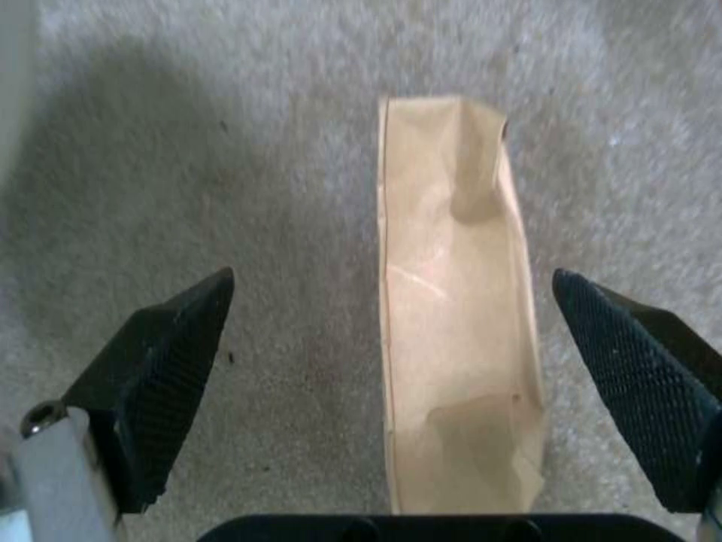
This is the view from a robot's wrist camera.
How far into the scene is point (672, 109), counting from the camera, in inches? Round it. -> 11 inches
depth check: point (526, 41) vs point (102, 402), which is farther -> point (526, 41)
Find the depth of point (139, 48). [inches] Round it. -> 11 inches
Can you estimate how far point (150, 49) is from point (288, 128), in inches? Round it. -> 4 inches
What's the z-distance of point (150, 49) from the camera, in inches? Round it. -> 11 inches
What's the range from the camera to point (288, 128), in inches? Round it. -> 10 inches
How much distance separates the camera from point (590, 484), in inches? Round it. -> 9 inches
How far would I have to move to get from point (102, 402) to point (526, 41) in a straight line, in inches? Round it. -> 13 inches
